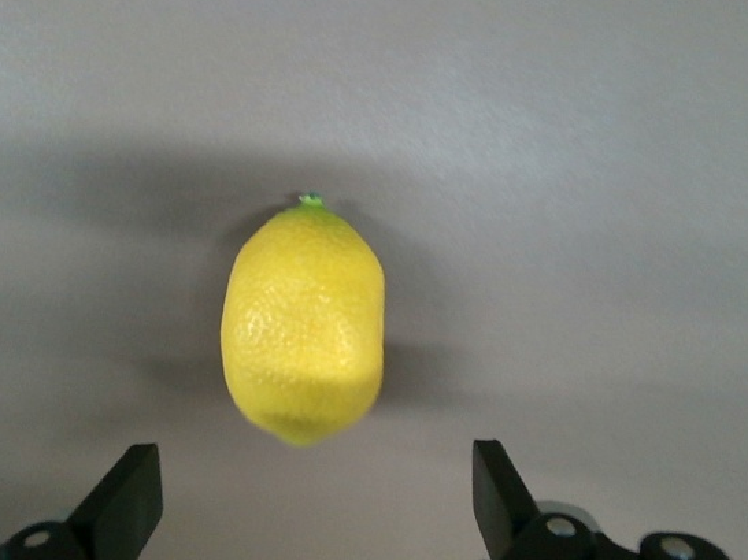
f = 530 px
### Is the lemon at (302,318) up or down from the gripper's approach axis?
up

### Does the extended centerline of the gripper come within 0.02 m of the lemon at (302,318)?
no

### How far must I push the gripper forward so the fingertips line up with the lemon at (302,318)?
0.009 m

